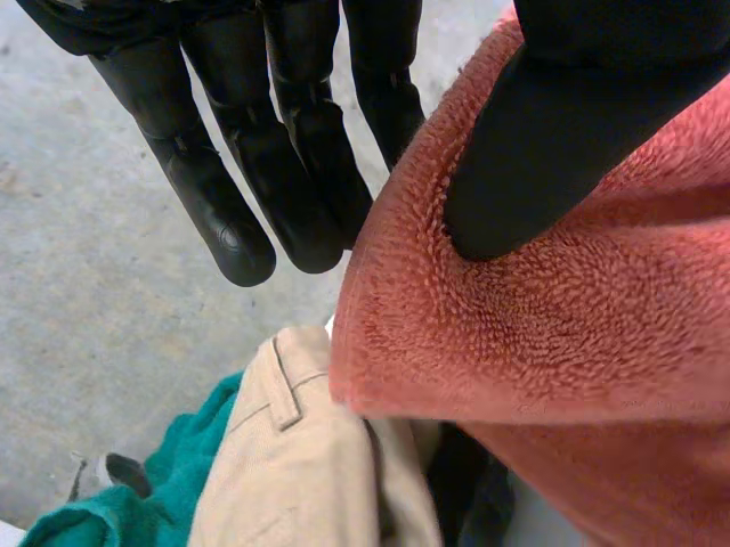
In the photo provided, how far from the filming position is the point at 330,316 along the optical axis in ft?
2.10

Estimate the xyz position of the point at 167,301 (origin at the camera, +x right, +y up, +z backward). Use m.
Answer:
(-0.252, -0.031, -0.564)

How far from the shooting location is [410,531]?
17.3 centimetres

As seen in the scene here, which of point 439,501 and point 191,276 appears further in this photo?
point 191,276

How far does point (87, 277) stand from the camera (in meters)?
0.53

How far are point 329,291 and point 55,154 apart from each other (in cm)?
36.9

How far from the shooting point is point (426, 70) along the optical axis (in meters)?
0.67

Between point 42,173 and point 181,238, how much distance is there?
0.17 metres

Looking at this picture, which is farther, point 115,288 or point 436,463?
point 115,288

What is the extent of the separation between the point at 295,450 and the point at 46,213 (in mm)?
484

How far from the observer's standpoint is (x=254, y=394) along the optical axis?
23.9 cm

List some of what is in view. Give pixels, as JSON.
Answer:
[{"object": "towel", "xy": [548, 331]}]

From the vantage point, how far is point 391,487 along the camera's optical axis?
0.19 metres

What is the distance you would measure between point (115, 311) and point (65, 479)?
209mm

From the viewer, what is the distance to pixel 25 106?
1.648 feet

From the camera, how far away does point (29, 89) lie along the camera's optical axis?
1.649 feet

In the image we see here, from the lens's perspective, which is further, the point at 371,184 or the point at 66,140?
the point at 371,184

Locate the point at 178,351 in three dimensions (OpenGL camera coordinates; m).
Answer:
(-0.241, -0.095, -0.572)
